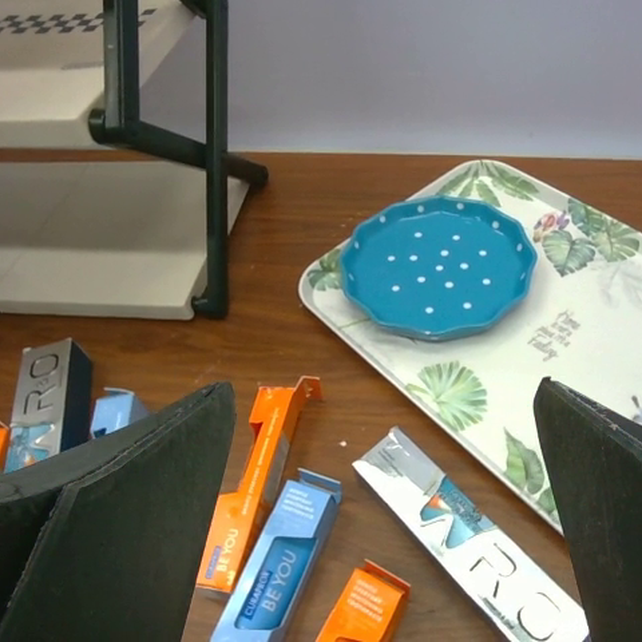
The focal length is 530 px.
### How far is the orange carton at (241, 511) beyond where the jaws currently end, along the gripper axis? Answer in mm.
60 mm

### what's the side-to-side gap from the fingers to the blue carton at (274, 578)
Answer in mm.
left: 77 mm

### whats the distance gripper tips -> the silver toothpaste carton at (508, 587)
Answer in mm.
248 mm

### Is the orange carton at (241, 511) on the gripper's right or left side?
left

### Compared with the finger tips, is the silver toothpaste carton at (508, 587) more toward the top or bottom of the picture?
bottom

